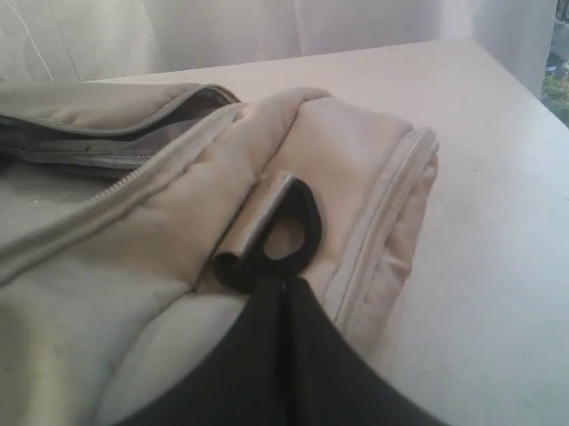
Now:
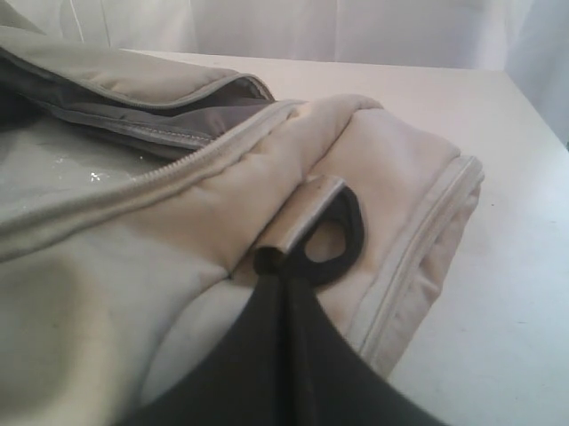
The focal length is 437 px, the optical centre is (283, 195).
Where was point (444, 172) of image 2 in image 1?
[396, 148]
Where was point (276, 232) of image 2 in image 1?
[232, 237]
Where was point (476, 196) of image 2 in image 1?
[434, 167]
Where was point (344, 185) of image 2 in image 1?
[294, 179]
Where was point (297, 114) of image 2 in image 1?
[242, 117]
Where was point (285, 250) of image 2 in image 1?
[240, 254]
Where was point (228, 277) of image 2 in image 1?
[192, 290]
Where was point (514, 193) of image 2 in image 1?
[493, 156]
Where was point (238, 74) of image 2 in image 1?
[200, 85]
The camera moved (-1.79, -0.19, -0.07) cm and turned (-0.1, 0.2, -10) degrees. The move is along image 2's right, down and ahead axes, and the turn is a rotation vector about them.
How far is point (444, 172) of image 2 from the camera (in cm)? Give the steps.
Match in image 1: (396, 148)
Lens distortion: small
Without the rotation = (396, 148) rotated by (0.1, -0.2, 10) degrees = (401, 167)
Shift in x = 401 − 444 = -43 px
Pixels from centre = 401 − 283 = 118 px
Depth = (focal length × move right − pixels from centre × move ahead) / shift = (437 × (-1.79) − 118 × (-0.07)) / (-43) = (-782.23 − (-8.26)) / (-43) = -773.97 / (-43) = 18.0 cm
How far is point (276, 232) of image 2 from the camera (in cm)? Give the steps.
Match in image 1: (232, 237)
Lens distortion: small
Without the rotation = (232, 237) rotated by (0.1, -0.2, 10) degrees = (224, 227)
Shift in x = 224 − 276 = -52 px
Pixels from centre = 224 − 283 = -59 px
Depth = (focal length × move right − pixels from centre × move ahead) / shift = (437 × (-1.79) − (-59) × (-0.07)) / (-52) = (-782.23 − 4.13) / (-52) = -786.36 / (-52) = 15.1 cm
